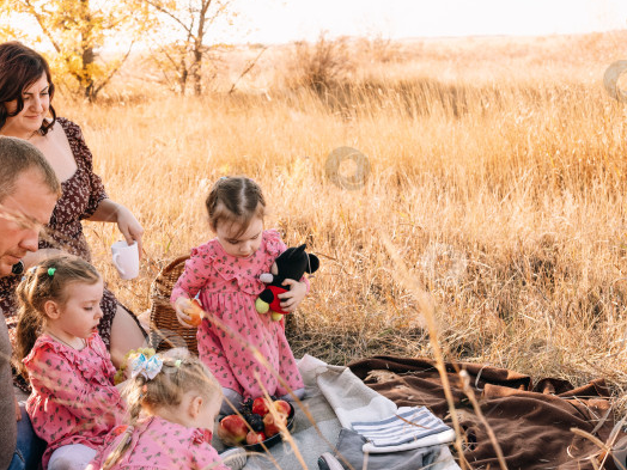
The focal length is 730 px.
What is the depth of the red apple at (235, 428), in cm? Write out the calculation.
Endpoints: (217, 429), (250, 429)
Real size ≈ 14.6 cm
Apparent size = 250 - 217 = 33 px
Distance = focal length · real size / apparent size = 730 · 14.6 / 33 = 323.0 cm
